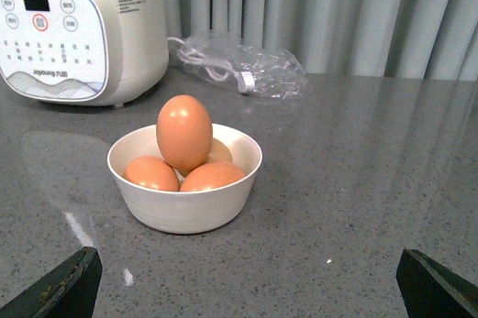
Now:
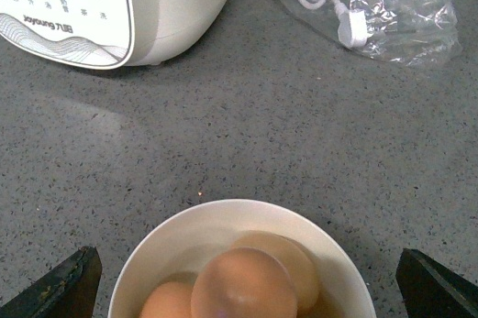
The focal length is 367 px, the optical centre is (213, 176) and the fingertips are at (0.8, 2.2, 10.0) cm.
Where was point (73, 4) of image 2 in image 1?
[70, 56]
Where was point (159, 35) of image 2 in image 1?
[123, 77]
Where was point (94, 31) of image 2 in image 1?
[81, 73]
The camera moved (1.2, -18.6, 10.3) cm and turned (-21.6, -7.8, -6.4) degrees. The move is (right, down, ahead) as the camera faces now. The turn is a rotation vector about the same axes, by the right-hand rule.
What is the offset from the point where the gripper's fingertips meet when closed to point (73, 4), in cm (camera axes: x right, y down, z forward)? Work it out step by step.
Same point in image 1: (70, 56)
Lens distortion: small
Corrected for the turn = (70, 56) rotated by (21.6, 7.8, 6.4) degrees = (124, -135)
Disparity in y = -135 - 4 = -139 px
Pixels from centre = -135 - 176 = -311 px
Depth = (focal length · move down - pixels from centre · move ahead) / disparity = (367 · (-18.6) - (-311) · 10.3) / (-139) = (-6826.2 - (-3203.3)) / (-139) = -3622.9 / (-139) = 26.1 cm
Right of the camera ≈ -10.1 cm
Down from the camera ≈ -12.5 cm
Offset = (right, down, depth) - fingertips = (-10.1, -12.5, 26.1) - (0.8, 2.2, 10.0) = (-10.9, -14.7, 16.1) cm
Is that point where the fingertips would close? no
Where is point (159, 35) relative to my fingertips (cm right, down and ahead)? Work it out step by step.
Same point in image 1: (123, 77)
Lens distortion: small
Corrected for the turn = (123, 77) rotated by (21.6, 7.8, 6.4) degrees = (184, -102)
Disparity in y = -102 - 35 = -137 px
Pixels from centre = -102 - 176 = -278 px
Depth = (focal length · move down - pixels from centre · move ahead) / disparity = (367 · (-18.6) - (-278) · 10.3) / (-137) = (-6826.2 - (-2863.4)) / (-137) = -3962.8 / (-137) = 28.9 cm
Right of the camera ≈ -4.3 cm
Down from the camera ≈ -11.3 cm
Offset = (right, down, depth) - fingertips = (-4.3, -11.3, 28.9) - (0.8, 2.2, 10.0) = (-5.1, -13.5, 18.9) cm
Is that point where the fingertips would close? no
